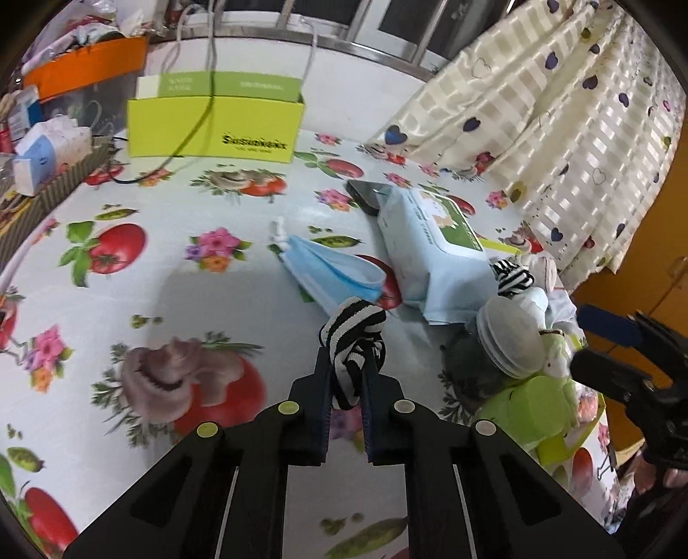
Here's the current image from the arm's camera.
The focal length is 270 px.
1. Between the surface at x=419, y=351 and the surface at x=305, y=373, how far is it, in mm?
roughly 96 millimetres
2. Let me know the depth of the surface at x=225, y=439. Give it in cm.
roughly 6.6 centimetres
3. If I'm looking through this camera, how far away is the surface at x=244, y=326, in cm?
roughly 17.5 centimetres
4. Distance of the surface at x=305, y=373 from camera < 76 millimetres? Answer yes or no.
no
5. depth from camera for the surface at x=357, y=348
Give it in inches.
roughly 4.2 inches
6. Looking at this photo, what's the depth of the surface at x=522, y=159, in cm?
roughly 51.3 centimetres
